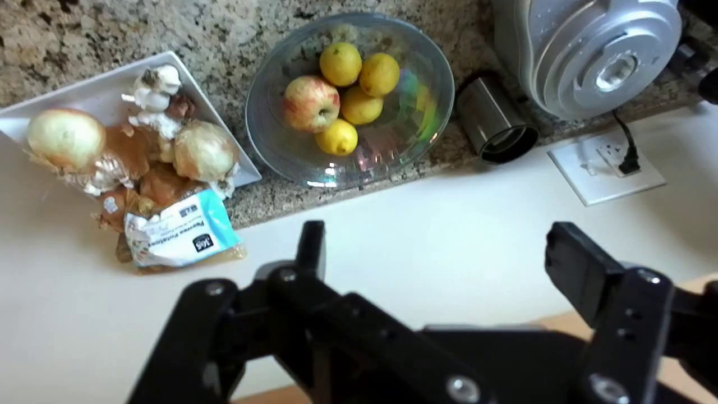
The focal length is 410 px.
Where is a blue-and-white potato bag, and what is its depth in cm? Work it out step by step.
Pixel: (188, 233)
Opposite edges: (129, 248), (227, 218)
Size in the image = sqrt((227 - 129)**2 + (248 - 218)**2) = 102 px
Real size ~ 15.4 cm
Depth = focal length * real size / size in the image = 410 * 15.4 / 102 = 61.9 cm
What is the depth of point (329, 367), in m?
0.099
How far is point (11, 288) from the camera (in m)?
0.736
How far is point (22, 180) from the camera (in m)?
0.890
